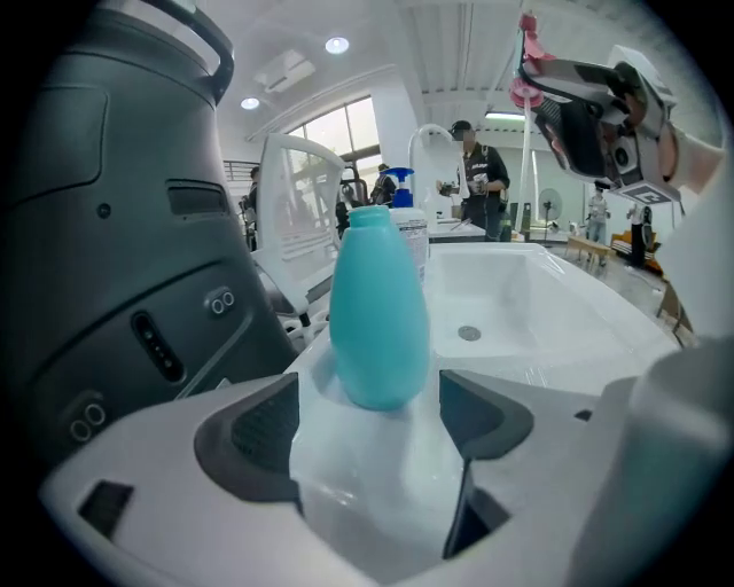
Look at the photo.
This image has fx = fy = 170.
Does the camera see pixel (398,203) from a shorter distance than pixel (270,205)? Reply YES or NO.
YES
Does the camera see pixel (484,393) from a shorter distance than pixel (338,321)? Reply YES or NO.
YES
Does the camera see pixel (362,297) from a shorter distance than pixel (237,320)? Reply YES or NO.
YES
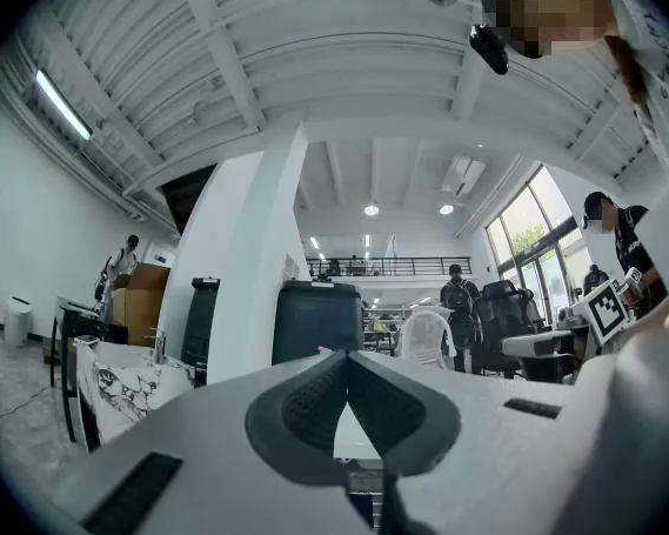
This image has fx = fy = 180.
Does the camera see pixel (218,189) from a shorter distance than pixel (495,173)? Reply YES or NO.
YES
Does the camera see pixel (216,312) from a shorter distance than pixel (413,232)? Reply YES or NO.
YES
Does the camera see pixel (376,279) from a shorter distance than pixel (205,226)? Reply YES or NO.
NO
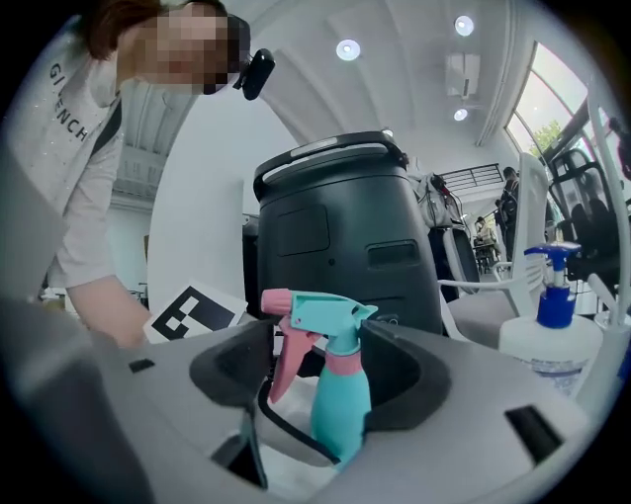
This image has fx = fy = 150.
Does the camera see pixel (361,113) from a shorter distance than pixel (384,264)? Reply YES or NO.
NO
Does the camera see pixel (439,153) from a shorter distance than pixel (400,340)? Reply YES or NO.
NO
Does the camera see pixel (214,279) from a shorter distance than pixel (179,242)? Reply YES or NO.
NO
